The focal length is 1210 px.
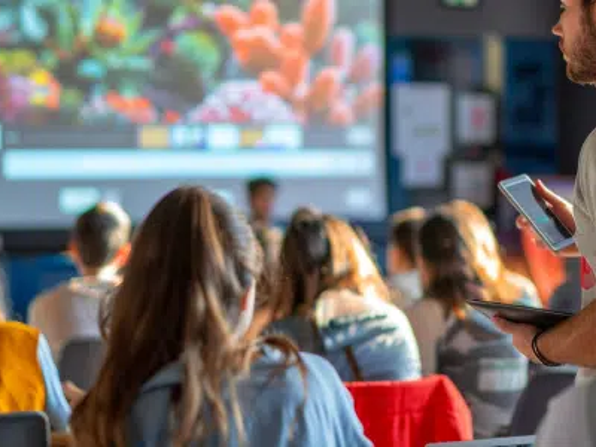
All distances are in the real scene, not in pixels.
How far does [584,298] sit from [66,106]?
6575 millimetres

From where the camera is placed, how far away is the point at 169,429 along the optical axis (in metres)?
1.71

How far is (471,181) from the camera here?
8973 mm

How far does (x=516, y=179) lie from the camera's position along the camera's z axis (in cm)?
217

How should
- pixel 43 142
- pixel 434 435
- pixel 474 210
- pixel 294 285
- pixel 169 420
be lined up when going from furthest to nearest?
pixel 43 142
pixel 474 210
pixel 294 285
pixel 434 435
pixel 169 420

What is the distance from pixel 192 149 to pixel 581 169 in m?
6.65

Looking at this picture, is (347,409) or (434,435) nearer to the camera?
(347,409)

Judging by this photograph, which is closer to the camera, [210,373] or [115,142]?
[210,373]

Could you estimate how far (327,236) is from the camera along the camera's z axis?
3618 mm

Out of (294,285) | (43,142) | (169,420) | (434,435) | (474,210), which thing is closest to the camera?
(169,420)

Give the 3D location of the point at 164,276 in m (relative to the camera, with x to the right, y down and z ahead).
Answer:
(-0.19, 0.08, 1.75)

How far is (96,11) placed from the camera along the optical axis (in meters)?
8.14

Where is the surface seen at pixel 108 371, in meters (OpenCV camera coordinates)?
(-0.27, 0.21, 1.76)

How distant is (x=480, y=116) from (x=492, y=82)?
0.89ft

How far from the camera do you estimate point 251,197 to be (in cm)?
814

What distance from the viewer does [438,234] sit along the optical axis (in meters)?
4.07

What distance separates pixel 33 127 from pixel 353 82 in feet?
7.30

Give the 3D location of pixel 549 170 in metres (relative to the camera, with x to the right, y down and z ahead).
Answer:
(1.92, -0.40, 9.23)

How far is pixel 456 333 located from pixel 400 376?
490 millimetres

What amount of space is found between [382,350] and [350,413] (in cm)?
161

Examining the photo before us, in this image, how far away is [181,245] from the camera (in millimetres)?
1761

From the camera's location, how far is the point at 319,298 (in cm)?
351

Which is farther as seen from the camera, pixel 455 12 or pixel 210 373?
pixel 455 12
